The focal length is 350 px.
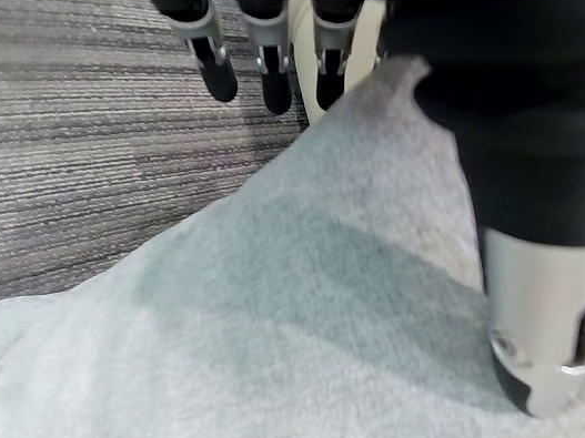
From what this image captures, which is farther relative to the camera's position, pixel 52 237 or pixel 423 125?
pixel 52 237

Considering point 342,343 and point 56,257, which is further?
point 56,257

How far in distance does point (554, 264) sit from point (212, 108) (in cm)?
48.7

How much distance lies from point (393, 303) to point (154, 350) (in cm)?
9.2

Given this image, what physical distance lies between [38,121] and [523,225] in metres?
0.447

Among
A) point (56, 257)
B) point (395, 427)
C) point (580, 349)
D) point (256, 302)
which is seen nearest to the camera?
point (580, 349)

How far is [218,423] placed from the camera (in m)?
0.106

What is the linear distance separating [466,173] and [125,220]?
40.2 centimetres

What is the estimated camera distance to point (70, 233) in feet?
1.209

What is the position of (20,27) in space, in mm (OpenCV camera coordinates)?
(-284, -201, 383)

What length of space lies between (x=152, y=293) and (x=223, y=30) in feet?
1.606

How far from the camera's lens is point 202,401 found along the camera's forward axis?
0.365 ft

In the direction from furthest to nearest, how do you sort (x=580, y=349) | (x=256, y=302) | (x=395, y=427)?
(x=256, y=302)
(x=395, y=427)
(x=580, y=349)

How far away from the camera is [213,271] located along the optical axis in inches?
5.05

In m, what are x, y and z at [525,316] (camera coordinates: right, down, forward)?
(0.044, 0.018, 0.063)

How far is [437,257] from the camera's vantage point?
0.090 metres

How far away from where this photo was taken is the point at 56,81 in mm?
391

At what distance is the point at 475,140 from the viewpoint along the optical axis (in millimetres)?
53

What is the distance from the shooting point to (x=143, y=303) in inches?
5.80

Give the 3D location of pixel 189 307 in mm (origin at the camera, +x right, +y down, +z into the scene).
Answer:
(-38, 33, 130)

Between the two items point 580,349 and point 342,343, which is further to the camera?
point 342,343

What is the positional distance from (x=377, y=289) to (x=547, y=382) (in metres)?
0.042

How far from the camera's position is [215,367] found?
11.3cm
